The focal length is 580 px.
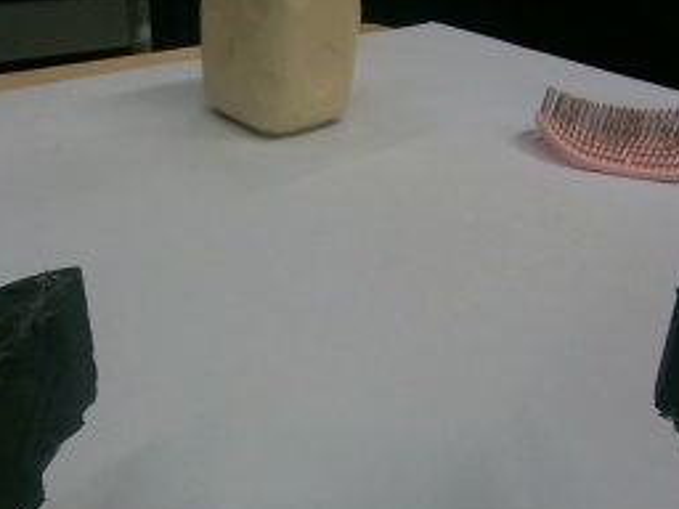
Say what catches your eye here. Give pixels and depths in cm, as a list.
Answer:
- cup (282, 33): 33.2 cm

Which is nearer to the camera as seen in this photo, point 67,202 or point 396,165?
point 67,202

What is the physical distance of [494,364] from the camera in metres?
0.22

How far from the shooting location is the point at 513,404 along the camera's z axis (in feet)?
0.67

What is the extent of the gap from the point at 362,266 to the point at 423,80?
305mm

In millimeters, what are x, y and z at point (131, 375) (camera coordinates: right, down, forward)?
(-71, 41, 194)

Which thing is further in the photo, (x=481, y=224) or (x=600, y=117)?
(x=600, y=117)

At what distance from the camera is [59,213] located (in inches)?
10.73

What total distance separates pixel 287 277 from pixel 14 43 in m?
1.69

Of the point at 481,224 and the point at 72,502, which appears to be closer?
the point at 72,502

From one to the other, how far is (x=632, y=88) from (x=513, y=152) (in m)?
0.25

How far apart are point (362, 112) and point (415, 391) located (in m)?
0.28

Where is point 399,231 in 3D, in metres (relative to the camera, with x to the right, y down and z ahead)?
(0.030, -0.011, 0.294)

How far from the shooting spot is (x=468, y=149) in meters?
0.40

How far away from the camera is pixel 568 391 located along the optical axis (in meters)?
0.21

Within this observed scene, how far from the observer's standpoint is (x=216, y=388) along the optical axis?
0.19m

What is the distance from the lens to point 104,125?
1.197 ft

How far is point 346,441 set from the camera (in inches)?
7.15
